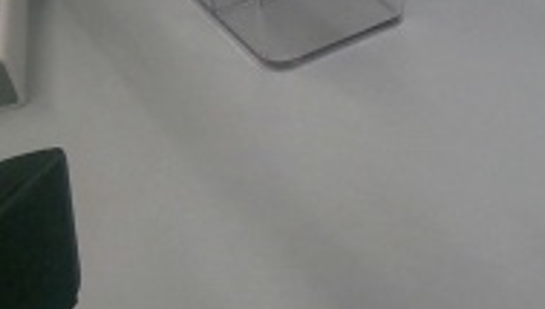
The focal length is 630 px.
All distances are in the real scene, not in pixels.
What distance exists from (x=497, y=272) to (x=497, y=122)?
2.22 inches

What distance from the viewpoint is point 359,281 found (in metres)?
0.151

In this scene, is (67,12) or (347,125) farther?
(67,12)

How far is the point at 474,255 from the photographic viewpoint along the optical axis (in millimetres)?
154

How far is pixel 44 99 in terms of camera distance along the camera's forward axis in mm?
204

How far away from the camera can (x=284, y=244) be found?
16.0 centimetres

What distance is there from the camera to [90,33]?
0.230m

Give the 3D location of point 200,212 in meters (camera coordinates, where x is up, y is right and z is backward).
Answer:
(-0.015, -0.019, -0.168)

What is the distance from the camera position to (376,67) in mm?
210

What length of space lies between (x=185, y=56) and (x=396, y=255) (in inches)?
4.16

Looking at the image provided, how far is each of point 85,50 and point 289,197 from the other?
0.100 m

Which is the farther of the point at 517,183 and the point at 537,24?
the point at 537,24

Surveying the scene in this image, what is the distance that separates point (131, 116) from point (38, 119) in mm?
29

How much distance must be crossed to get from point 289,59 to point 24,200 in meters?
0.152

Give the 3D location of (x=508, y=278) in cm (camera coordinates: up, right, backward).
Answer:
(-3.0, 5.7, -14.9)

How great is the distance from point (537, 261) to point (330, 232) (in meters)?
0.052

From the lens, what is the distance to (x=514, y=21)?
22.7 cm

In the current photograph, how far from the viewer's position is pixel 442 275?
0.151 meters

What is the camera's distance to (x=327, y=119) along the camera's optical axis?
0.192 m

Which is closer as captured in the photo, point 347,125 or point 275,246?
point 275,246

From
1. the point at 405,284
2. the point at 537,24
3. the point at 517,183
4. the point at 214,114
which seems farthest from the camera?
the point at 537,24

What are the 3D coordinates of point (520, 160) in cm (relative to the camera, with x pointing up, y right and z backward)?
(-0.2, 7.2, -17.8)

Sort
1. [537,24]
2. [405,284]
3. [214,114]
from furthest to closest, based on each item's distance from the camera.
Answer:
[537,24] > [214,114] > [405,284]
